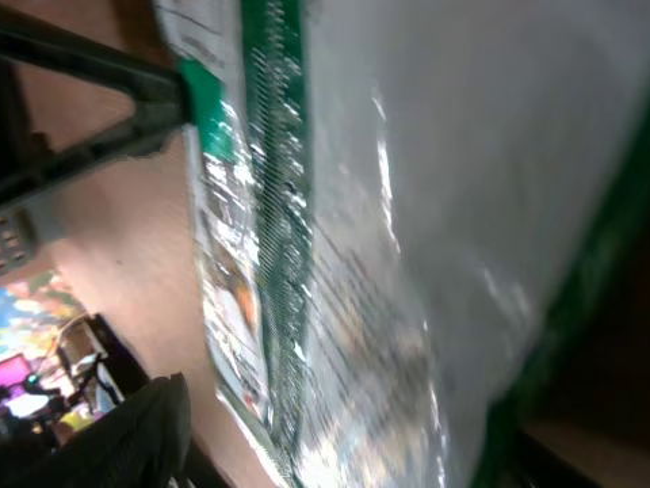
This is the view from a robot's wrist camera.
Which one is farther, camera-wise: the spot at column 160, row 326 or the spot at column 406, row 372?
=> the spot at column 160, row 326
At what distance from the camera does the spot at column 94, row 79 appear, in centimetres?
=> 12.1 cm
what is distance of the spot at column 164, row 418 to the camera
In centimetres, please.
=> 8.3 cm
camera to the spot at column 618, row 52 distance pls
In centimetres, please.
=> 5.2 cm
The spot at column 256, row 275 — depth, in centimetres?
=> 11.9 cm
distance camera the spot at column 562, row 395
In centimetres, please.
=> 7.6 cm
